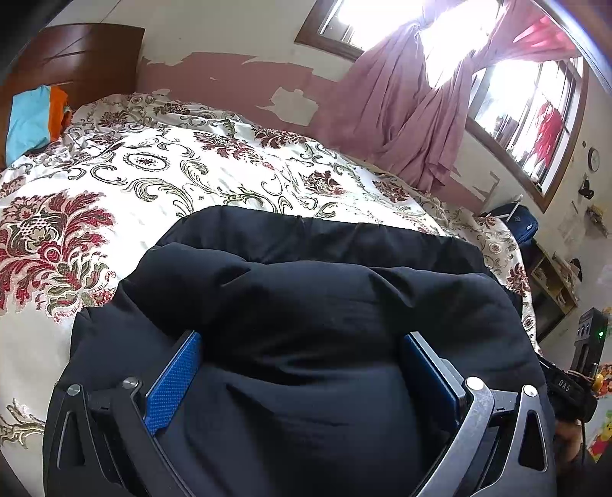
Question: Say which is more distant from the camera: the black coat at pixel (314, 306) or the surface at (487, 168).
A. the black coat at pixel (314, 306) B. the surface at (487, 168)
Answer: B.

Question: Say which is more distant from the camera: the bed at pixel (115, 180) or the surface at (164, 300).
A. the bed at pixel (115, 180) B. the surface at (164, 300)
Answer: A.

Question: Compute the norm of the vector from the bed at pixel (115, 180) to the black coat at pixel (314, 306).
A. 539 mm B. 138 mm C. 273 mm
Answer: C.

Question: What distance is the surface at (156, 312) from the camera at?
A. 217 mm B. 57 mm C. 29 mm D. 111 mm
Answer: D.

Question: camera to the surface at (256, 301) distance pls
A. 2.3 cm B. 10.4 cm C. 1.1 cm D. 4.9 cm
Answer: B.

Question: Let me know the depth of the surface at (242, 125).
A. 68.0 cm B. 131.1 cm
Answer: A.

